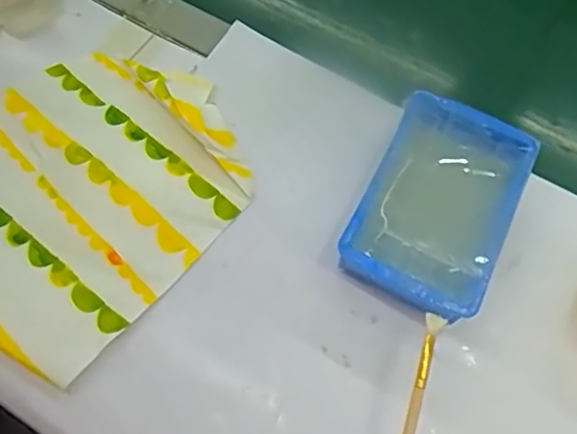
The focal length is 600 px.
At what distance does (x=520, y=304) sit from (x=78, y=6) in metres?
0.451

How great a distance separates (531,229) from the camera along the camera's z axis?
45.1 cm

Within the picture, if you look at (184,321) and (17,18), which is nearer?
(184,321)

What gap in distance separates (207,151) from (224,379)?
0.165 meters

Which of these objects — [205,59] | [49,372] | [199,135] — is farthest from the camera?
[205,59]

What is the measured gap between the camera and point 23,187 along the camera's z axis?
1.510 feet

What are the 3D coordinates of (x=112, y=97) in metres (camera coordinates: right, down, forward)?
(-0.155, -0.105, 0.516)

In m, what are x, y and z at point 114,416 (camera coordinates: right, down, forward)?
(-0.115, 0.130, 0.407)

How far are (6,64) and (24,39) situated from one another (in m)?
0.029

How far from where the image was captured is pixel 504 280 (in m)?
0.449

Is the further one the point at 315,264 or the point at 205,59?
the point at 205,59

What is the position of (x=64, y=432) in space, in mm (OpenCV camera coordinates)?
(-146, 139, 403)

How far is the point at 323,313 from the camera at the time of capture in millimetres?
436

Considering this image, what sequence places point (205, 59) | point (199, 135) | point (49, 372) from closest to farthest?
1. point (49, 372)
2. point (199, 135)
3. point (205, 59)

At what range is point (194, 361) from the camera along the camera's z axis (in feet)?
1.384

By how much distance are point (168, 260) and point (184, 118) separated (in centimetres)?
11.0

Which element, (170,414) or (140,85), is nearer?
(170,414)

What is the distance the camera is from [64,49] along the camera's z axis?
51.2 cm

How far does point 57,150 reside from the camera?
46.7 centimetres

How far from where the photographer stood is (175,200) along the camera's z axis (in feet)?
1.492

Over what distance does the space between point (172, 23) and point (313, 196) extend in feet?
0.694

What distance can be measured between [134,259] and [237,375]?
0.361 feet

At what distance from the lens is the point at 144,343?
420 mm
